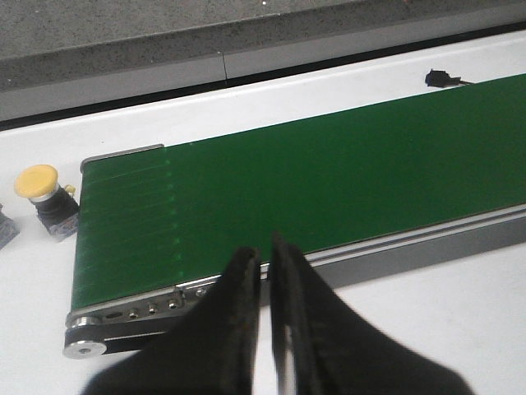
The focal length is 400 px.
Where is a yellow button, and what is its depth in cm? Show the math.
Location: (37, 180)
Edges: (16, 181), (57, 181)
Size in the image = 57 - 16 = 41 px
Physical size ≈ 3.6 cm
Depth = focal length × physical size / size in the image = 400 × 3.6 / 41 = 35.1 cm
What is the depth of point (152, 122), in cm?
52.7
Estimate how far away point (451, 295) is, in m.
0.350
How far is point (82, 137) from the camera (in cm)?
51.5
